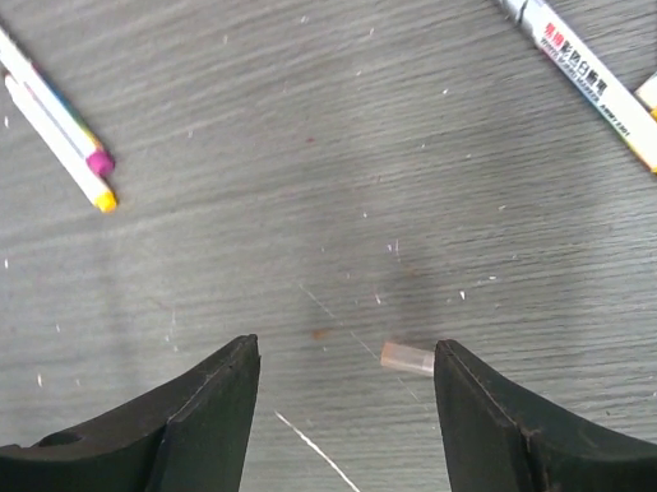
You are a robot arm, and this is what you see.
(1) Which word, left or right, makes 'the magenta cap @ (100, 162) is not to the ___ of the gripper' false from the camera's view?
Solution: Left.
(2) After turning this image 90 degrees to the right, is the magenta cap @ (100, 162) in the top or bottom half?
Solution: Top.
